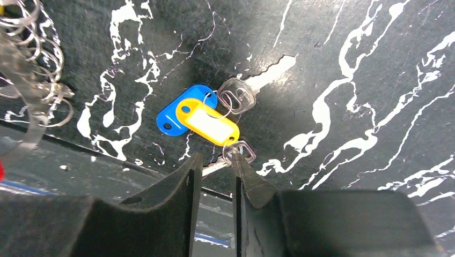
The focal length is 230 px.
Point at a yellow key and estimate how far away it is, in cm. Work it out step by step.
Position in the image: (217, 129)
Opposite edges: (178, 104), (236, 141)
Size in pixels = sqrt((236 - 178)^2 + (141 - 104)^2) = 69 px
True size ≈ 4.9 cm
Distance = focal length * true size / size in pixels = 230 * 4.9 / 69 = 16.3 cm
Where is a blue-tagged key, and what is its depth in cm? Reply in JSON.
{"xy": [169, 125], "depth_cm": 16.6}
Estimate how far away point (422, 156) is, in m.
0.184
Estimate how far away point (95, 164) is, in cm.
19.2
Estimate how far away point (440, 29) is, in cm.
13.2
